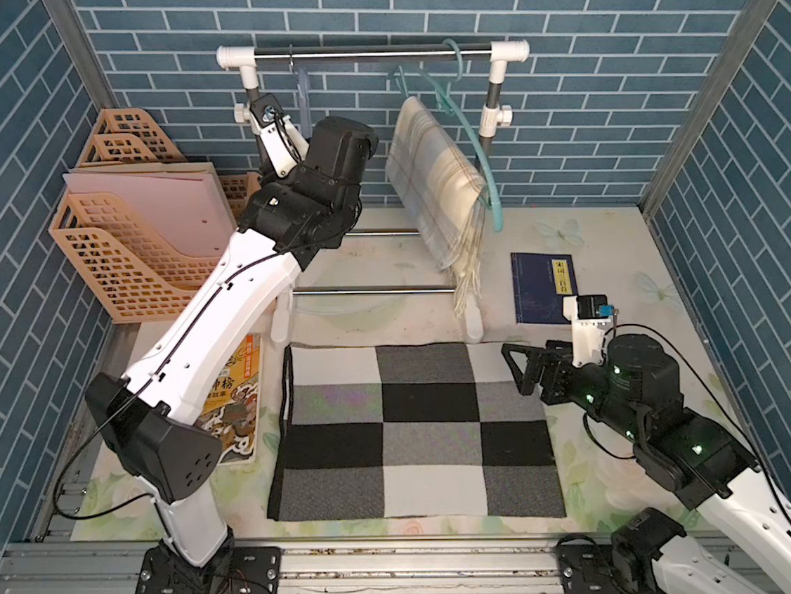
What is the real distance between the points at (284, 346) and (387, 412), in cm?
23.0
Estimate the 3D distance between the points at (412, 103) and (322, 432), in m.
0.592
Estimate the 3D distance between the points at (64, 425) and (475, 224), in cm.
81.1
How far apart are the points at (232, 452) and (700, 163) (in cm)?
107.7
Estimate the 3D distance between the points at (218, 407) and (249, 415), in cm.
6.1
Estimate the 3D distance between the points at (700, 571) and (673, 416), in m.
0.203
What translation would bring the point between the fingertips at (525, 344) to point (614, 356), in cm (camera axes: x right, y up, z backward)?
4.5, 2.1, 19.1
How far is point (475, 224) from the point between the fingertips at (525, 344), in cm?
21.1
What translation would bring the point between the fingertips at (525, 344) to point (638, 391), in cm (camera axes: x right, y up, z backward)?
6.7, -1.4, 20.0
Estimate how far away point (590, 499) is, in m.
0.828
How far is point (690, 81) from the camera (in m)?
1.024
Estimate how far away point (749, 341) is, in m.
0.938
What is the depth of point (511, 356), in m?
0.723
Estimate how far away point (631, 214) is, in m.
1.237
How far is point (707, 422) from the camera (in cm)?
55.0
